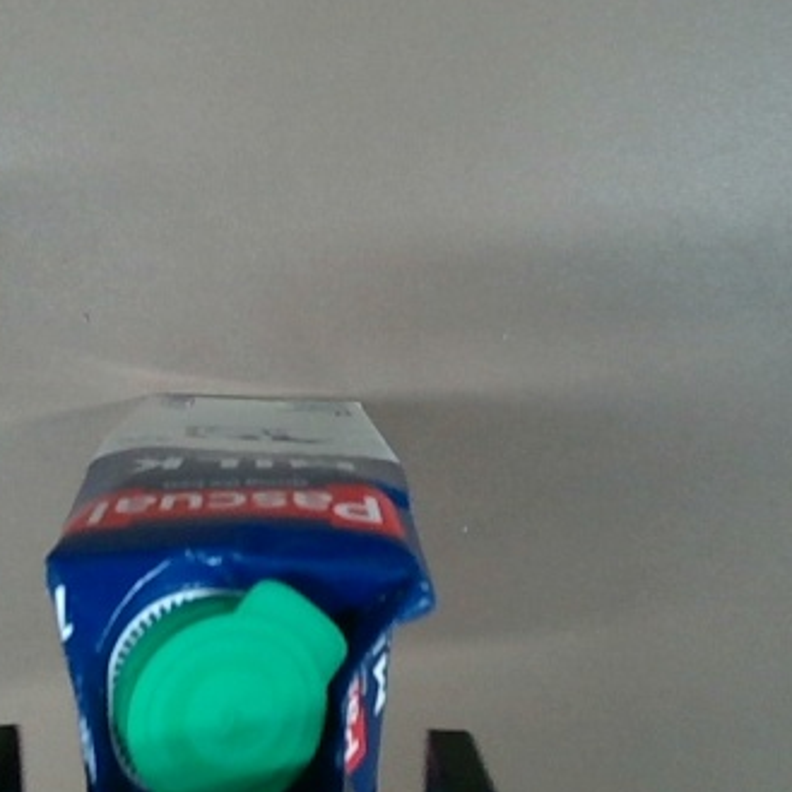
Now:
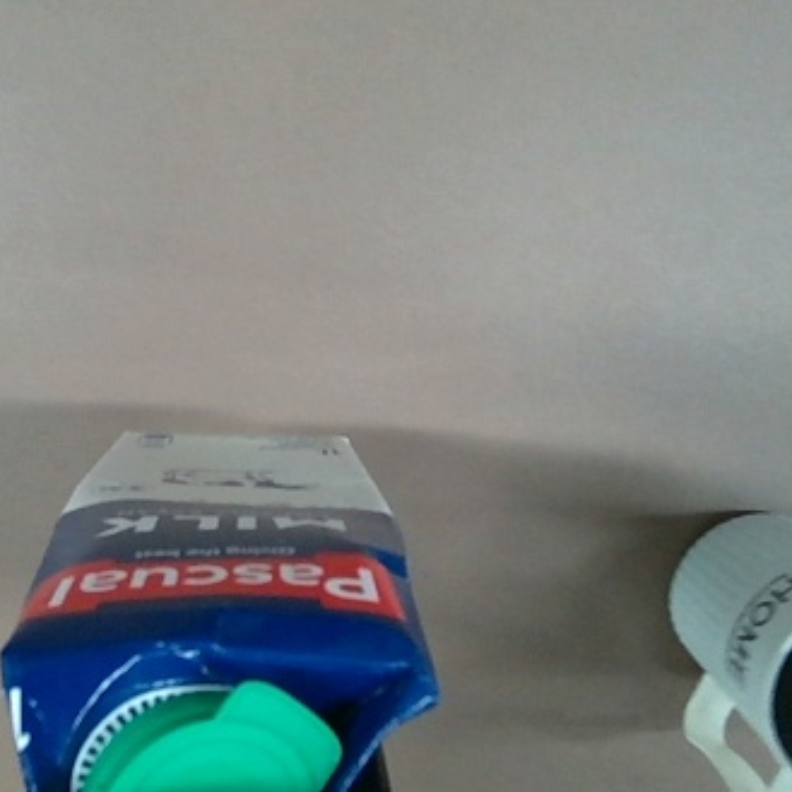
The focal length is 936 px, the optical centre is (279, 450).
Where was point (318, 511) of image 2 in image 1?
moved
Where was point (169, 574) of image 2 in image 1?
moved
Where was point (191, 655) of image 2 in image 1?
moved
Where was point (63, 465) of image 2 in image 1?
[714, 561]
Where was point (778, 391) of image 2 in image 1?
out of view
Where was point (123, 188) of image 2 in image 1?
[763, 239]
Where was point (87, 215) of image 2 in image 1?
[725, 277]
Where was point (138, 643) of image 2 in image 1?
moved
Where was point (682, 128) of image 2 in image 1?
out of view
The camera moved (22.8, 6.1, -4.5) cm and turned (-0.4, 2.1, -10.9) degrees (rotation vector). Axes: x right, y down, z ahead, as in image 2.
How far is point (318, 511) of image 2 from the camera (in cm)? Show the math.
In image 1: it moved, so can't triangulate
Depth by eye ≈ 18.3 cm
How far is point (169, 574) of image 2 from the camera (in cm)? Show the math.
In image 1: it moved, so can't triangulate
Depth by eye ≈ 14.7 cm
